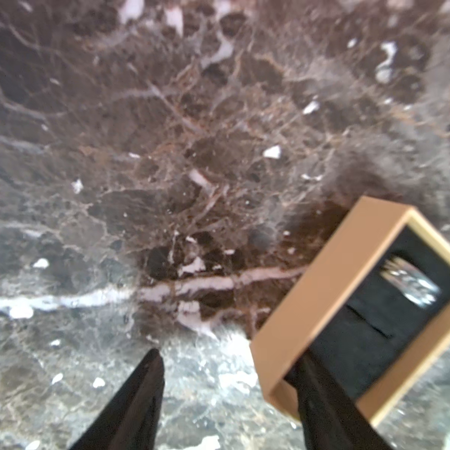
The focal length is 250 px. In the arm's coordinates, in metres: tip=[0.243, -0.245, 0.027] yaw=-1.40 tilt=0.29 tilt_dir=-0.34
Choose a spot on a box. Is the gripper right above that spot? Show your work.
Box: pixel (307, 322)
Spot straight below the gripper: (222, 335)
Offset right in the picture ≈ 0.027 m
Offset up in the picture ≈ 0.018 m
Picture right, in the arm's axes = (cos(yaw), sin(yaw)) = (cos(-1.40), sin(-1.40)) = (0.170, -0.985)
Picture up, in the arm's axes = (-sin(yaw), cos(yaw)) = (0.985, 0.170)
Move = offset right × picture right + offset up × picture up = 0.027 × (0.170, -0.985) + 0.018 × (0.985, 0.170) = (0.022, -0.024) m
Target = tip + move = (0.243, -0.245) + (0.022, -0.024) = (0.265, -0.269) m
Distance to move = √(0.022² + (-0.024)²) = 0.033 m
Lined up (within 0.02 m)? 0.033 ≥ 0.02, so no
